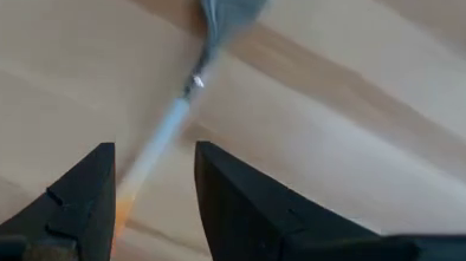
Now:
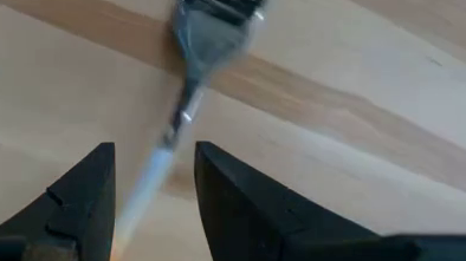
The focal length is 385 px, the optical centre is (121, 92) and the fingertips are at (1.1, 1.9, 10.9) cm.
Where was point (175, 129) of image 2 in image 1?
[192, 87]
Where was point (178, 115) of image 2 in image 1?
[193, 76]
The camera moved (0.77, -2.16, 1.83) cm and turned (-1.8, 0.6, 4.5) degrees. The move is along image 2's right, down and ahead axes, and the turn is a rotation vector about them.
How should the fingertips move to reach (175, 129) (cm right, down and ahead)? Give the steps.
In image 1: (192, 87)
Lens distortion: small
With the camera's turn undone = (192, 87) rotated by (1.8, -0.6, -4.5) degrees = (187, 70)
Shift in y = 70 − 129 = -59 px
Pixels from centre = 70 − 92 = -22 px
Depth = (focal length × move down − pixels from centre × move ahead) ÷ shift = (385 × (-2.16) − (-22) × 1.83) ÷ (-59) = (-831.6 − (-40.26)) ÷ (-59) = -791.34 ÷ (-59) = 13.4 cm
Right of the camera = (x − centre x) × depth ÷ focal length = (175 − 121) × 13.4 ÷ 385 = 1.9 cm
Down from the camera = (y − centre y) × depth ÷ focal length = (129 − 92) × 13.4 ÷ 385 = 1.3 cm
Offset = (right, down, depth) − fingertips = (1.9, 1.3, 13.4) − (1.1, 1.9, 10.9) = (0.8, -0.6, 2.5) cm
Between the fingers? no
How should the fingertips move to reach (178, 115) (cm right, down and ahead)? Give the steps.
In image 1: (193, 76)
Lens distortion: small
With the camera's turn undone = (193, 76) rotated by (1.8, -0.6, -4.5) degrees = (187, 58)
Shift in y = 58 − 115 = -57 px
Pixels from centre = 58 − 92 = -34 px
Depth = (focal length × move down − pixels from centre × move ahead) ÷ shift = (385 × (-2.16) − (-34) × 1.83) ÷ (-57) = (-831.6 − (-62.22)) ÷ (-57) = -769.38 ÷ (-57) = 13.5 cm
Right of the camera = (x − centre x) × depth ÷ focal length = (178 − 121) × 13.5 ÷ 385 = 2.0 cm
Down from the camera = (y − centre y) × depth ÷ focal length = (115 − 92) × 13.5 ÷ 385 = 0.8 cm
Offset = (right, down, depth) − fingertips = (2.0, 0.8, 13.5) − (1.1, 1.9, 10.9) = (0.9, -1.1, 2.6) cm
Between the fingers? no
